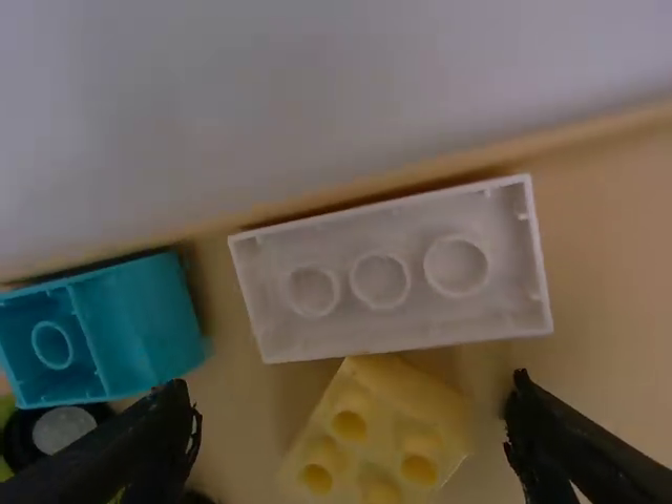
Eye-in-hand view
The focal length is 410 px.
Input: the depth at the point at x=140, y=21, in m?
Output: 0.10m
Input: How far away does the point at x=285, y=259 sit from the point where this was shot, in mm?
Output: 90mm
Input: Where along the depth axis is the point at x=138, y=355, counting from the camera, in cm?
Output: 10cm
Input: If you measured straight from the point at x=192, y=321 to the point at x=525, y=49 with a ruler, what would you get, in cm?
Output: 10cm
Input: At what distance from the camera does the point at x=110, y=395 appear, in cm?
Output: 10cm
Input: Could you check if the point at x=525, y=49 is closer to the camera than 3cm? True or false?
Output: false
